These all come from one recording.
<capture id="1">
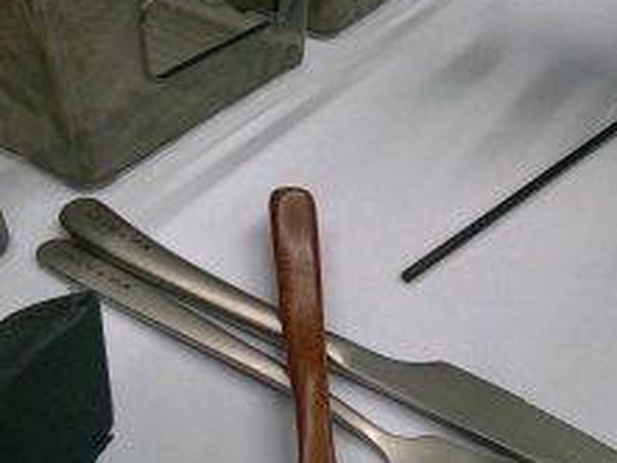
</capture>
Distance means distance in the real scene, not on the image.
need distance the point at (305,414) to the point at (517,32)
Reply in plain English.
Straight line: 32.2 cm.
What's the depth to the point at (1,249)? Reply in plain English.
Somewhere near 20.7 cm.
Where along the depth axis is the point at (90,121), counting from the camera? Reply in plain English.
Its depth is about 21.9 cm.
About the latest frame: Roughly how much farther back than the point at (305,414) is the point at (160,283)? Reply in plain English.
Close to 4.5 cm.
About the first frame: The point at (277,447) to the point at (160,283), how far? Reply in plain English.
I'd say 6.9 cm.
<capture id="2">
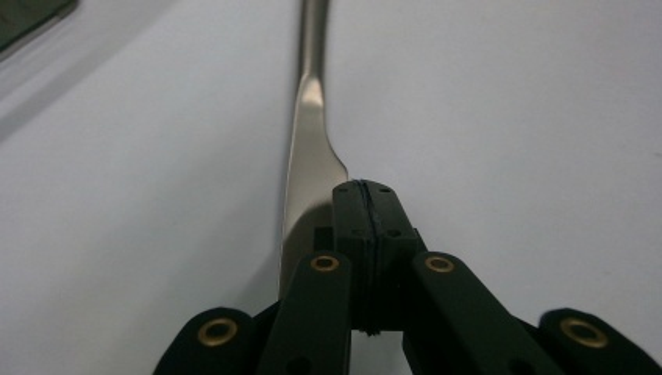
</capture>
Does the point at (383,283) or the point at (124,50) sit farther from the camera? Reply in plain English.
I'd go with the point at (124,50).
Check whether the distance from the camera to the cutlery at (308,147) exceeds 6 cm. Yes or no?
yes
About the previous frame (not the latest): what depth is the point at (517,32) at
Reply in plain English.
That's 38.9 cm.
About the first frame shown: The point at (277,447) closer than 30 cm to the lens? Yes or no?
yes
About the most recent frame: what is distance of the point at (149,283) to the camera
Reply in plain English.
10.5 cm.
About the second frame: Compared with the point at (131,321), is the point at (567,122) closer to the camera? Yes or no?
no
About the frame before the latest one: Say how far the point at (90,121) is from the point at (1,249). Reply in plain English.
Straight line: 5.3 cm.
